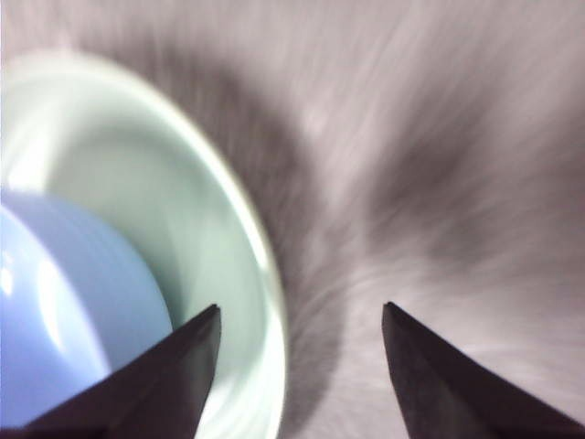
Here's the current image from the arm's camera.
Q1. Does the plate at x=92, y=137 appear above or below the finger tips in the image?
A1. above

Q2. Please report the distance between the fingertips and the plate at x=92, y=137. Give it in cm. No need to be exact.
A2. approximately 13 centimeters

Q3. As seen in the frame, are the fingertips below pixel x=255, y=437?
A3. no

